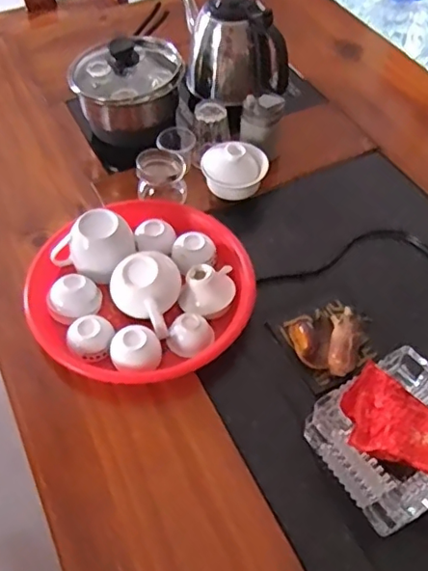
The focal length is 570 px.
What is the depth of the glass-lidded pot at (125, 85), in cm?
82.1
